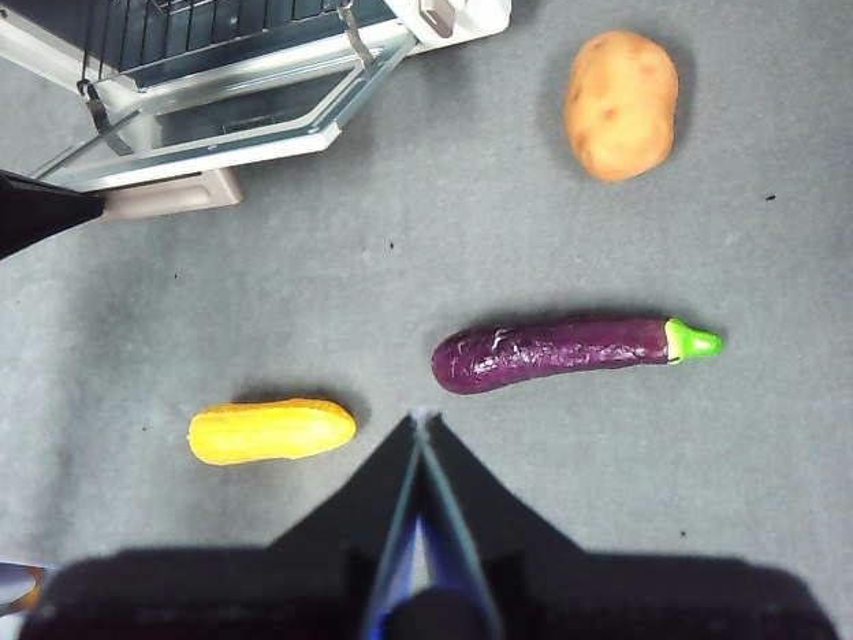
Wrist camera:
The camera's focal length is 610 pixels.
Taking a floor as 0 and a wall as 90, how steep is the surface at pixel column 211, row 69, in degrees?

~77°

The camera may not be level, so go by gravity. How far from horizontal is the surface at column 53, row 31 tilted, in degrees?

~86°

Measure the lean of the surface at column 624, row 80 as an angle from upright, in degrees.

~84°

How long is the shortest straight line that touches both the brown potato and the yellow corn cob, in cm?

~22.8 centimetres

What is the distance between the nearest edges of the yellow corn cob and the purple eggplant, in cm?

~7.8 centimetres

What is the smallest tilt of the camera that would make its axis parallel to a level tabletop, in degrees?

~64°

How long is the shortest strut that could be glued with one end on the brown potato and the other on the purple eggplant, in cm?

~8.2 centimetres

